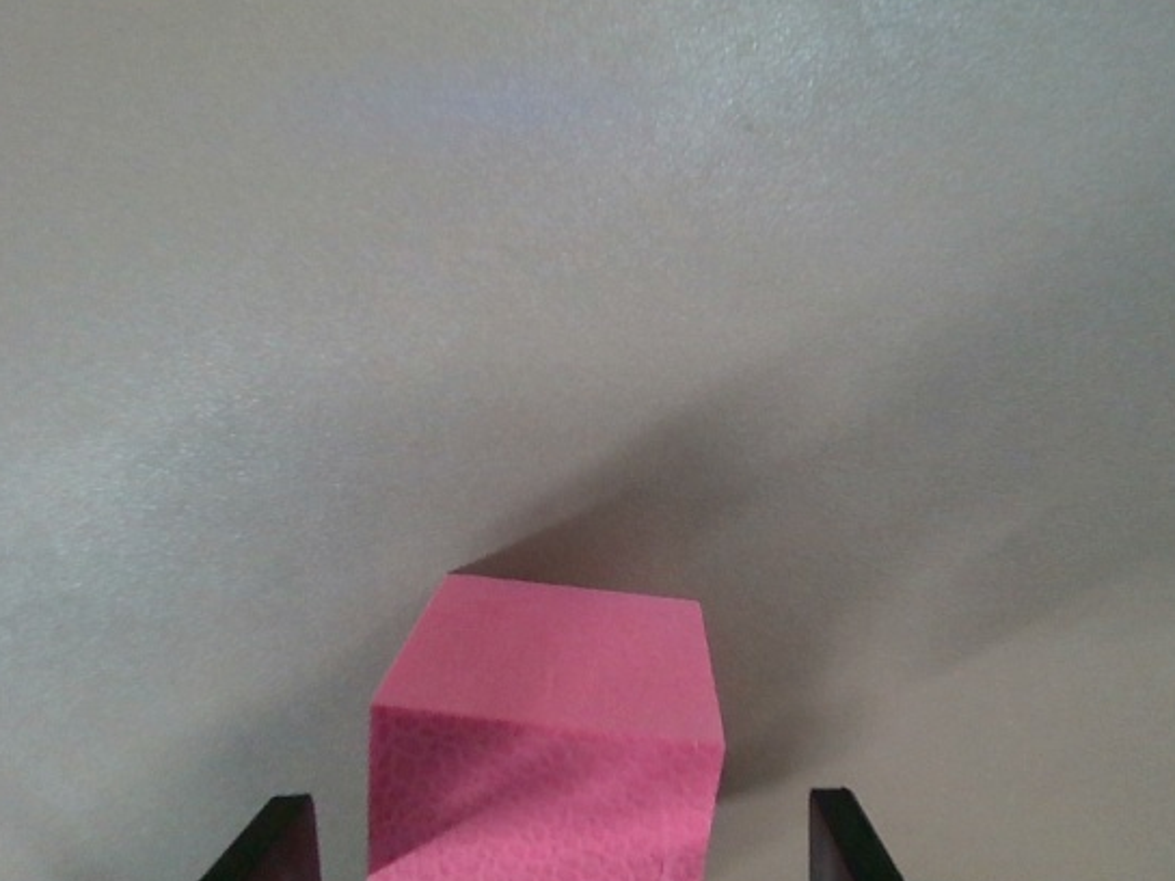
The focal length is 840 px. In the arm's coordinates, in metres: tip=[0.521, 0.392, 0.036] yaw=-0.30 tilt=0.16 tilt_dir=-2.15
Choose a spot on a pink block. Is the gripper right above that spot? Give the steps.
Pink block: pixel (551, 748)
Going straight down, the gripper lands at: (566, 802)
Gap right in the image ≈ 0.001 m
Gap up in the image ≈ 0.025 m
Image right, in the arm's axes = (cos(yaw), sin(yaw)) = (cos(-0.30), sin(-0.30)) = (0.955, -0.296)
Image up, in the arm's axes = (-sin(yaw), cos(yaw)) = (0.296, 0.955)
Move = gap right · image right + gap up · image up = 0.001 · (0.955, -0.296) + 0.025 · (0.296, 0.955) = (0.008, 0.024) m
New position = tip + move = (0.521, 0.392) + (0.008, 0.024) = (0.529, 0.416) m
Length of the move = √(0.008² + 0.024²) = 0.025 m
Lined up (within 0.02 m)? 0.025 ≥ 0.02, so no
